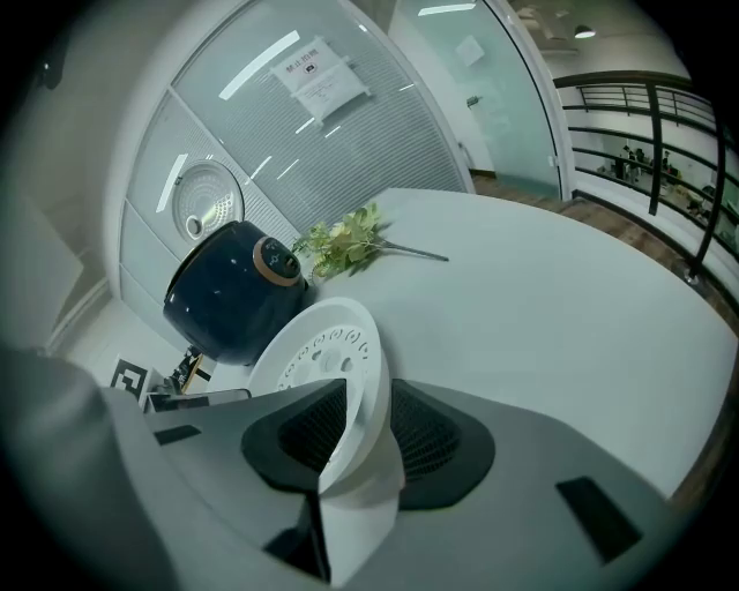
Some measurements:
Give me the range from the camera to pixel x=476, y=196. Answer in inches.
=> Close to 10.1 in.
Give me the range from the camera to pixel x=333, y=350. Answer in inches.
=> Close to 7.5 in.
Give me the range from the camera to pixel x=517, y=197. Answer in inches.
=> Close to 48.0 in.
